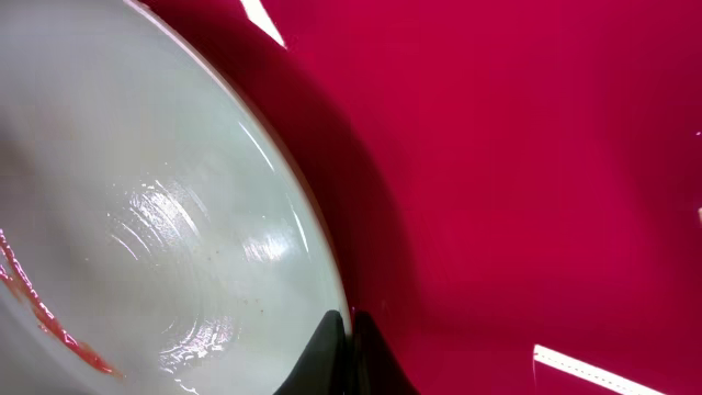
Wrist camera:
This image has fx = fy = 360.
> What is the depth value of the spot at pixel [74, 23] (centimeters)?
approximately 9 cm
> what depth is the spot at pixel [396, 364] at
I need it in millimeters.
approximately 65 mm
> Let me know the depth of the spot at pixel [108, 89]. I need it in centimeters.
approximately 10 cm
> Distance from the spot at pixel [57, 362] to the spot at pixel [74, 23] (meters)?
approximately 0.14 m
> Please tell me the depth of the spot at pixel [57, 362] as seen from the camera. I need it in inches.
approximately 6 in
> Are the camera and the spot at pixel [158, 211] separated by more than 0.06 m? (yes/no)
yes
